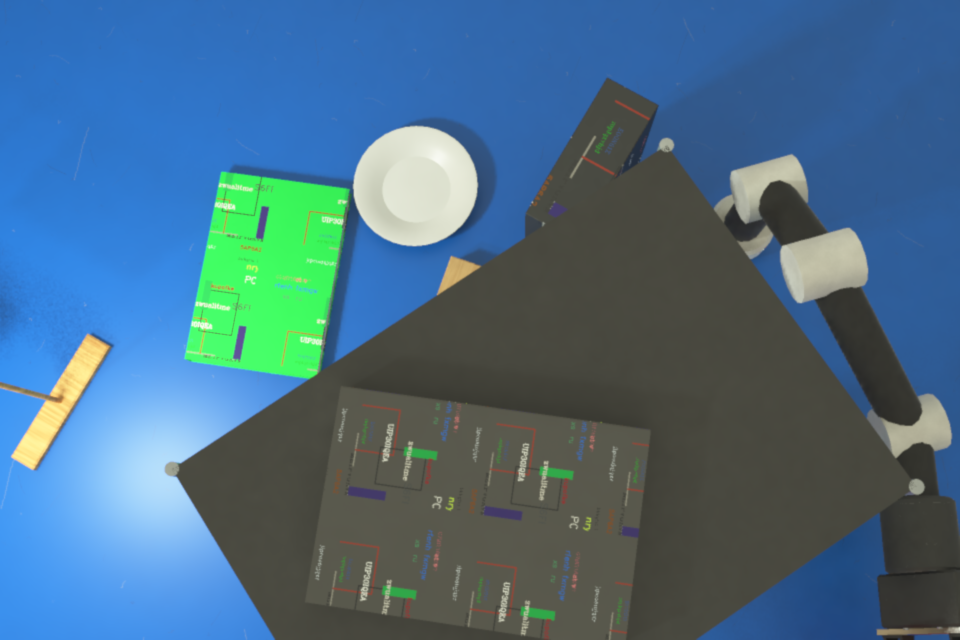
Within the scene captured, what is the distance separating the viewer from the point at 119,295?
1.31 m

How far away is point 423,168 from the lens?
4.350 feet

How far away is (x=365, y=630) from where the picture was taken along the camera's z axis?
73.0cm

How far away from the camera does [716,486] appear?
0.74m

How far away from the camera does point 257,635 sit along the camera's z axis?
4.076ft

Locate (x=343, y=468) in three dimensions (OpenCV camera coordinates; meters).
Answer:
(-0.087, 0.095, 0.727)

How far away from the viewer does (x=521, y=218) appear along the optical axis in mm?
1315

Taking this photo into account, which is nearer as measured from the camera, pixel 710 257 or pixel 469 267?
pixel 710 257

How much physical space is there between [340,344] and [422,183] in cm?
20.9

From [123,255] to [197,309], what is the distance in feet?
0.39

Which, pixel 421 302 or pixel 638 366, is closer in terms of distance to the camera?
pixel 638 366

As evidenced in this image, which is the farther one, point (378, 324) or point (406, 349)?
point (378, 324)

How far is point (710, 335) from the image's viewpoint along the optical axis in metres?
0.76

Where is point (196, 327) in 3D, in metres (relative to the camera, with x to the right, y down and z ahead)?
(-0.319, 0.008, 1.285)

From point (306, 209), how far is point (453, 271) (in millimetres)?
186

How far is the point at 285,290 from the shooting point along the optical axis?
1289 mm

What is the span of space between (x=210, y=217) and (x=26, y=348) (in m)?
0.26
